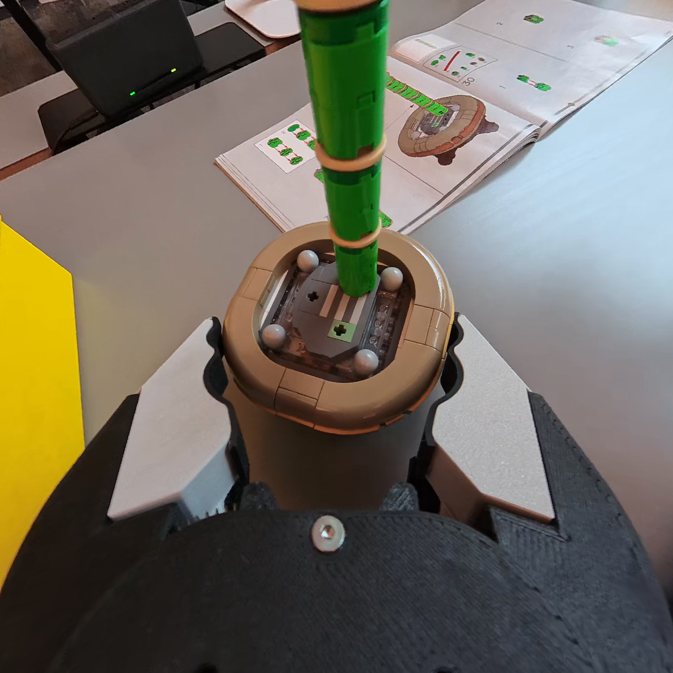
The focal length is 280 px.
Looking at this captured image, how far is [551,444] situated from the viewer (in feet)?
0.227

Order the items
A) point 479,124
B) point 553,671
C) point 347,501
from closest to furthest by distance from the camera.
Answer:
point 553,671, point 347,501, point 479,124

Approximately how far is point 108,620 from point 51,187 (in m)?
0.368

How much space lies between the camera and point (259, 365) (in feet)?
0.366

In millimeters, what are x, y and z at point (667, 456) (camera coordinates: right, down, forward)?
(151, 55, 128)

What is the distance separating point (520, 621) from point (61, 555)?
77mm

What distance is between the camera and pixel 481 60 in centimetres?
25.8

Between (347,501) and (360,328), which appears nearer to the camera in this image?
(360,328)

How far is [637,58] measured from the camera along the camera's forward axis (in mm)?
241

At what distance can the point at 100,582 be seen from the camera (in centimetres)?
4.8

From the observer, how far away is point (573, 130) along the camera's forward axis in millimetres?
216

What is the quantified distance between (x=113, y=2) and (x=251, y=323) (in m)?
4.053

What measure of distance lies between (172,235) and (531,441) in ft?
0.838

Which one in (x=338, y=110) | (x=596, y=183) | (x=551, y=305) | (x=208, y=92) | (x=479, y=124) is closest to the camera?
(x=338, y=110)

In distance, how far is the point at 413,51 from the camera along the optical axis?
26.9 centimetres

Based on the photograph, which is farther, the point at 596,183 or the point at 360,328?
the point at 596,183

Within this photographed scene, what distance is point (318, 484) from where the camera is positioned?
0.140 metres

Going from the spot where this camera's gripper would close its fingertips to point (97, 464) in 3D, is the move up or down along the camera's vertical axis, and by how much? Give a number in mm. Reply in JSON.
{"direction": "down", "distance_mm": 44}

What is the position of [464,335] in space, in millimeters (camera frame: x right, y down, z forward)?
(50, 0, 110)

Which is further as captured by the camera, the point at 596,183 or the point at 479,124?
the point at 479,124

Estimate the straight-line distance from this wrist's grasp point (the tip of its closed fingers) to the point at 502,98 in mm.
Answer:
240

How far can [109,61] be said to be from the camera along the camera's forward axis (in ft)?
0.887

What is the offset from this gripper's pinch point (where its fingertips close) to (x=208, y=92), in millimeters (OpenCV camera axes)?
(-135, -243, 145)

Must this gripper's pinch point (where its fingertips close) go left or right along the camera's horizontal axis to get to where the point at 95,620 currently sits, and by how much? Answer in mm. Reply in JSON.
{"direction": "left", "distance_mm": 34}

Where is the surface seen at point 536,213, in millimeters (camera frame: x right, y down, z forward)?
(134, -83, 190)

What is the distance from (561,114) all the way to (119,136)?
39.8 cm

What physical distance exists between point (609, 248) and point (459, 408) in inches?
7.08
